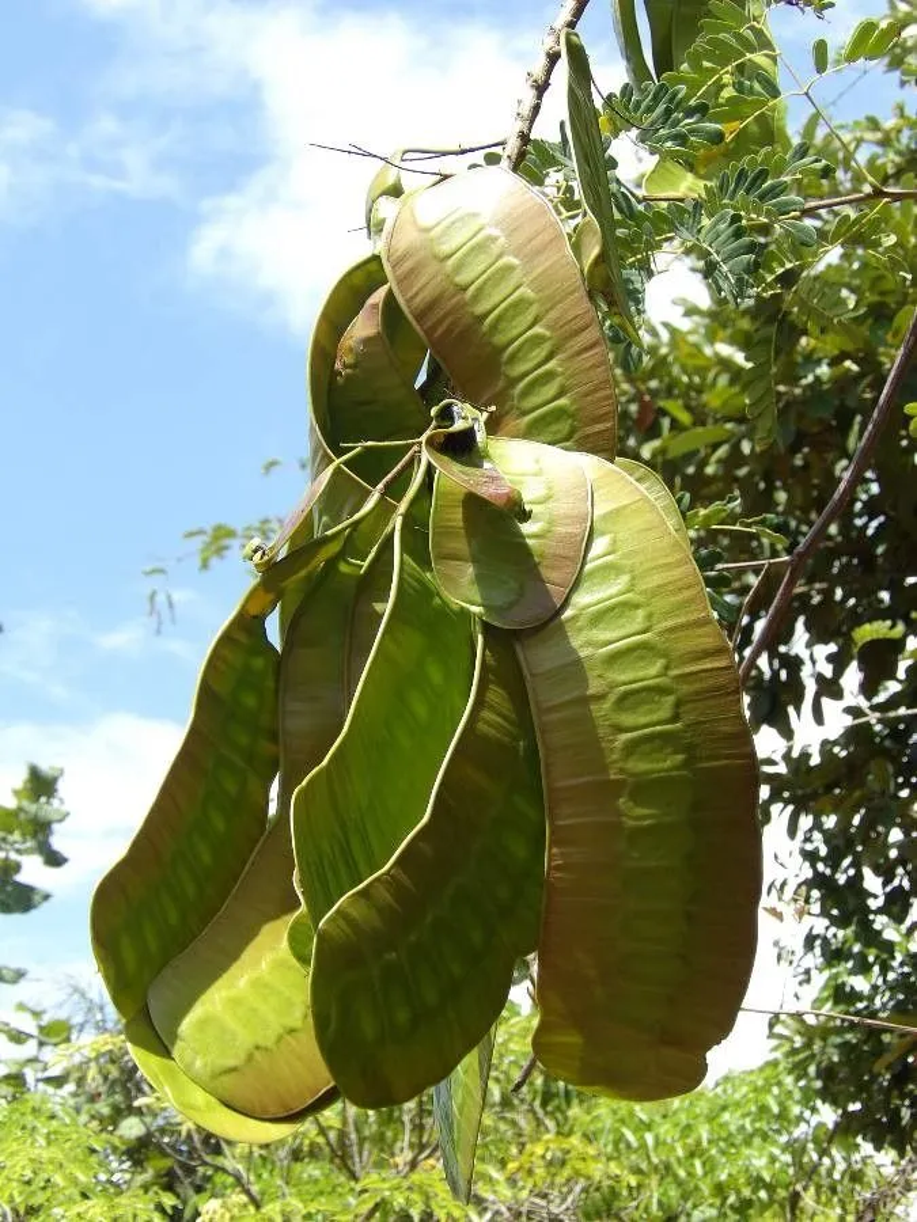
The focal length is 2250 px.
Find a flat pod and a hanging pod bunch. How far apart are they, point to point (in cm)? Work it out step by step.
Flat pod: at (643, 811), depth ≈ 56.3 cm
Hanging pod bunch: at (451, 729), depth ≈ 61.5 cm
Difference in the image plane ≈ 5.1 cm
Depth difference = 61.5 - 56.3 = 5.2 cm
Straight-line distance = sqrt(difference in the image plane^2 + depth difference^2) = sqrt(5.1^2 + 5.2^2) = 7.3 cm
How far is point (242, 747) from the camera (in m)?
0.655
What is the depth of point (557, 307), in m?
0.632
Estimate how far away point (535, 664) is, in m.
0.579
